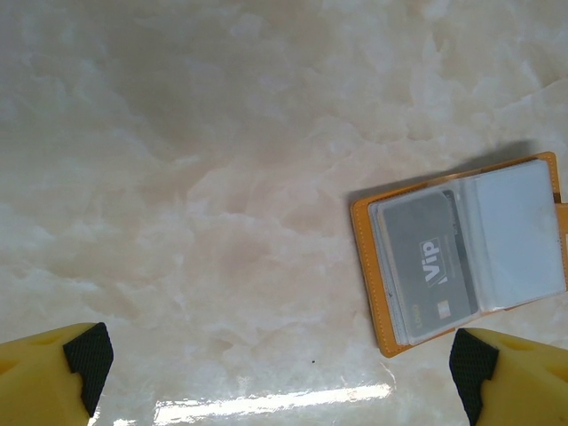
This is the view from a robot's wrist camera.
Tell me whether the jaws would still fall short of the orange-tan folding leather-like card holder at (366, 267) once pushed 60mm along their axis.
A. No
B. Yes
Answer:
B.
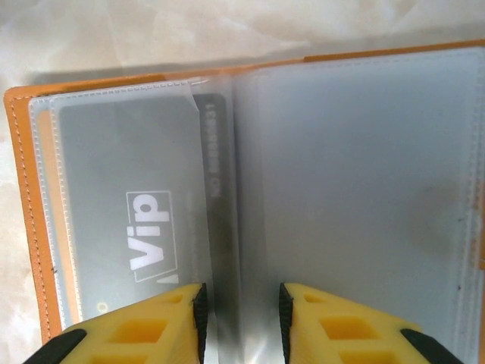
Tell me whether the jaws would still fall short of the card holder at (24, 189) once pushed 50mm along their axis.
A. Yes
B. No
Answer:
B.
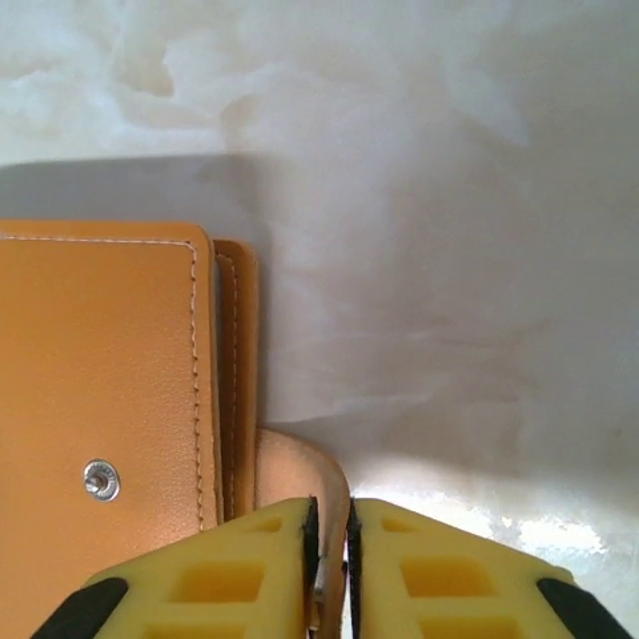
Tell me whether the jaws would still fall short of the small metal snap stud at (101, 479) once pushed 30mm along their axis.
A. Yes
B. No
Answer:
B.
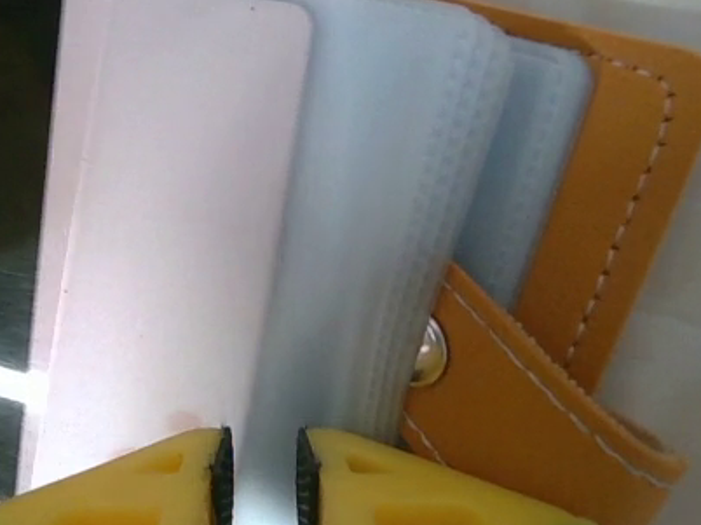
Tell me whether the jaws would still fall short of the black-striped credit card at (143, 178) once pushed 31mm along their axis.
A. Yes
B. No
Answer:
B.
